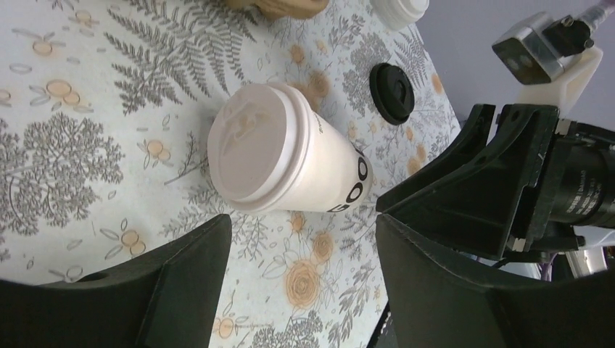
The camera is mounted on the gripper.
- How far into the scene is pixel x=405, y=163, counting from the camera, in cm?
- 43.9 cm, roughly.
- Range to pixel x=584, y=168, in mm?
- Depth: 197 mm.
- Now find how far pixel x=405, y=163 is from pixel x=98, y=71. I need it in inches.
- Close to 14.4 in.
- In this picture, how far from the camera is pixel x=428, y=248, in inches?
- It's 3.9 in away.
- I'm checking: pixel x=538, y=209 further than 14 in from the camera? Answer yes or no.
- No.
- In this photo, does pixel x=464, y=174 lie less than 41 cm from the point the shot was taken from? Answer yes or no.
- Yes.
